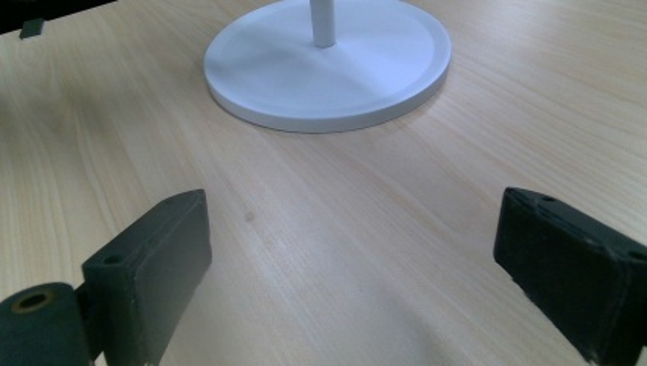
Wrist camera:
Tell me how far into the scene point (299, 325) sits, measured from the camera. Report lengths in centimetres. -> Maybe 14.5 cm.
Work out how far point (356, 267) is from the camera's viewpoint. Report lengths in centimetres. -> The depth is 16.0 cm.
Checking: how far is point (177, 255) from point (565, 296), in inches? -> It's about 3.4 in.
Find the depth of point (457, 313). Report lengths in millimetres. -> Roughly 143 mm.
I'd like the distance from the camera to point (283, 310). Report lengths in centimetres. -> 15.0 cm from the camera.
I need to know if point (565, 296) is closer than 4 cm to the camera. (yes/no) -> No.
